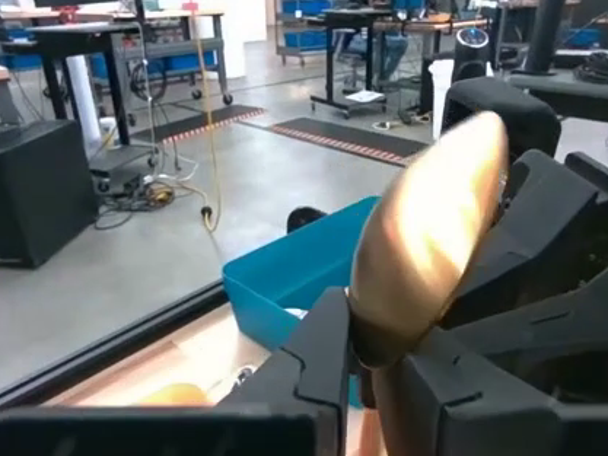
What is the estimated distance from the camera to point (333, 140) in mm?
3961

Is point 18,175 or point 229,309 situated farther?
point 18,175

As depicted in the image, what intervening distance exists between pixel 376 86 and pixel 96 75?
8.796 ft

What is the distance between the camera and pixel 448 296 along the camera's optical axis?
78 millimetres

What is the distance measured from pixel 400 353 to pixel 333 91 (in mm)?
5106

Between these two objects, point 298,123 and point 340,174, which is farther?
point 298,123

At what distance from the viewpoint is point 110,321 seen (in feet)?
6.269

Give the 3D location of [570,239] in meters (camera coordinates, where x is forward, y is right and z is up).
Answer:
(0.125, 0.072, -0.003)

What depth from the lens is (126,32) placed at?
123.57 inches

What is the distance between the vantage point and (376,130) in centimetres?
417.5

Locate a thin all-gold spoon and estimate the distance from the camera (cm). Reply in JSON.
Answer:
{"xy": [429, 236], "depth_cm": 8.0}

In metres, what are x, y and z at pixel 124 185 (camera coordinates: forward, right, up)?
(3.132, -1.178, 0.279)

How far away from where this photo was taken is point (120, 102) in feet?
11.204

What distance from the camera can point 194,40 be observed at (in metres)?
4.202

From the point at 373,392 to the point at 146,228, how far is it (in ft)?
8.891

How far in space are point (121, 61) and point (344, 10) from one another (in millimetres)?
2018

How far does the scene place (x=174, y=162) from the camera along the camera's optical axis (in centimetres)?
352.2

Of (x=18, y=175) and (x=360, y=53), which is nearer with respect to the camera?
(x=18, y=175)
